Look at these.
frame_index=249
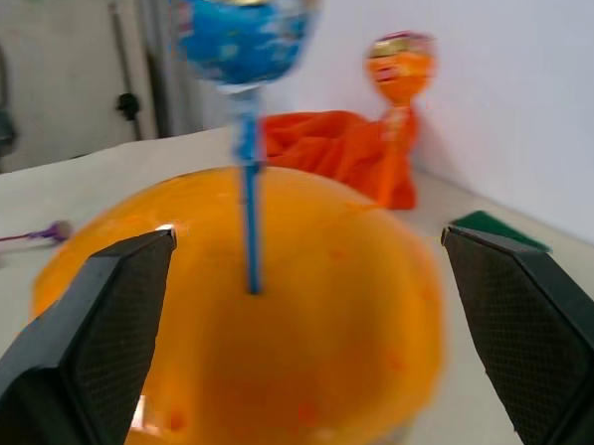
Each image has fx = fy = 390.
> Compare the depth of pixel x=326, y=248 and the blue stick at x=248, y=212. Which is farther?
pixel x=326, y=248
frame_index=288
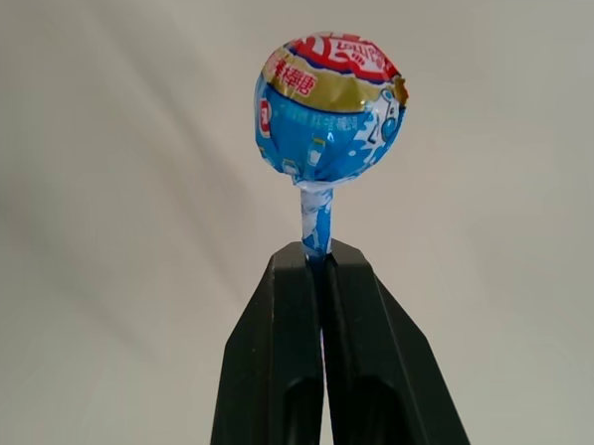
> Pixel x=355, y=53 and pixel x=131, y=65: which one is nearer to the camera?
pixel x=355, y=53
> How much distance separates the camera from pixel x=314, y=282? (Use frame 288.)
~7.8 centimetres
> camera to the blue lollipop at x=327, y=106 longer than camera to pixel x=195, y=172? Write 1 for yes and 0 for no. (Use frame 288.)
0
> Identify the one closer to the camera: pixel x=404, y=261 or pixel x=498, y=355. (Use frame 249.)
pixel x=498, y=355
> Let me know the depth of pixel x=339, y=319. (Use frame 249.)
~11.1 centimetres
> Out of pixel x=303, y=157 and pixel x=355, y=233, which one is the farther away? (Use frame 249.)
pixel x=303, y=157
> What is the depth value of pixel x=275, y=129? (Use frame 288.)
~7.8 centimetres
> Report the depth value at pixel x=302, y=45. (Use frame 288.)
~7.8 centimetres
